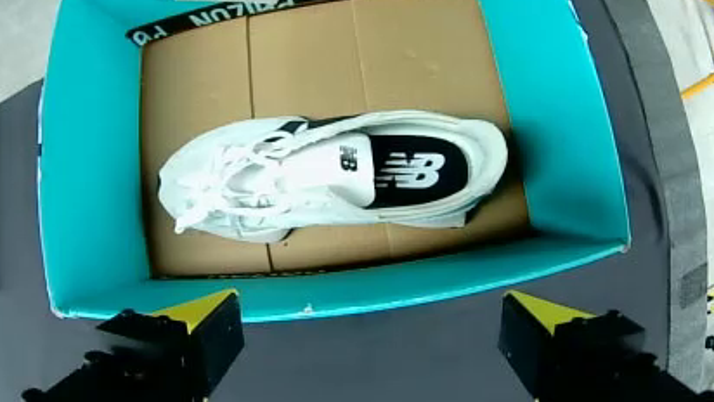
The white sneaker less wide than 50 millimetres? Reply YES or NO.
NO

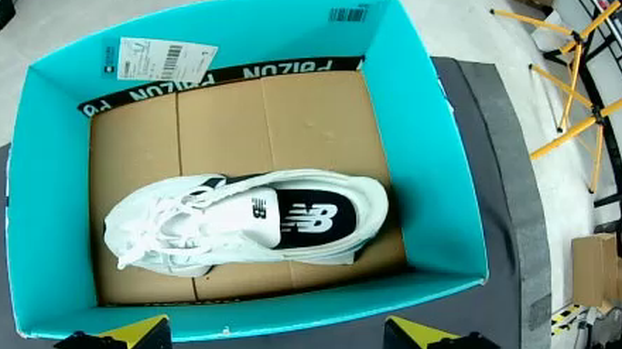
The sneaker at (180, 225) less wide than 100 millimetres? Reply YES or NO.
YES

